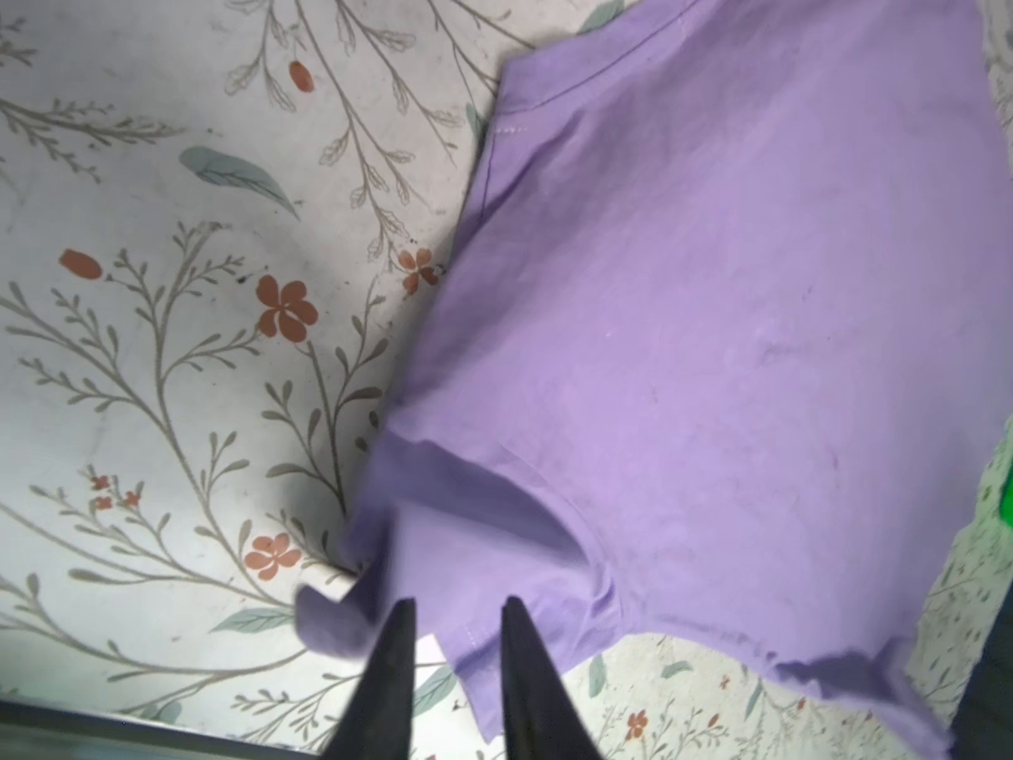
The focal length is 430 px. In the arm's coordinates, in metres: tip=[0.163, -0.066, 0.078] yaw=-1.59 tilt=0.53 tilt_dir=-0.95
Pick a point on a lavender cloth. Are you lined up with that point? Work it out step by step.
Lavender cloth: at (736, 330)
Spot straight below the gripper: (375, 505)
Gap right in the picture ≈ 0.186 m
Gap up in the picture ≈ 0.055 m
Picture right, in the arm's axes = (cos(yaw), sin(yaw)) = (cos(-1.59), sin(-1.59)) = (-0.019, -1.000)
Picture up, in the arm's axes = (-sin(yaw), cos(yaw)) = (1.000, -0.019)
Move = gap right × picture right + gap up × picture up = 0.186 × (-0.019, -1.000) + 0.055 × (1.000, -0.019) = (0.051, -0.187) m
Target = tip + move = (0.163, -0.066) + (0.051, -0.187) = (0.214, -0.253) m
Distance to move = √(0.051² + (-0.187)²) = 0.194 m
Lined up (within 0.02 m)? 0.194 ≥ 0.02, so no
